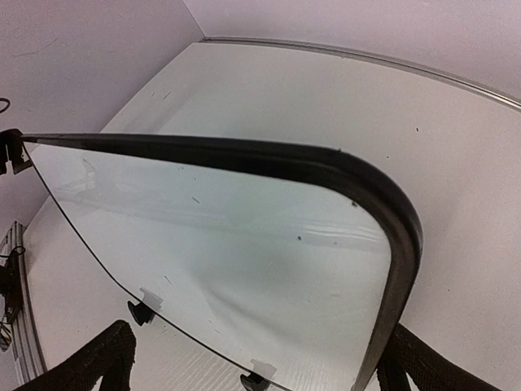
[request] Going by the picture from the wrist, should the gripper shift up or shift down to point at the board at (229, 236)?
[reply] Go up.
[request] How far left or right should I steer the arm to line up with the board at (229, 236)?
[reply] 0.9 cm left.
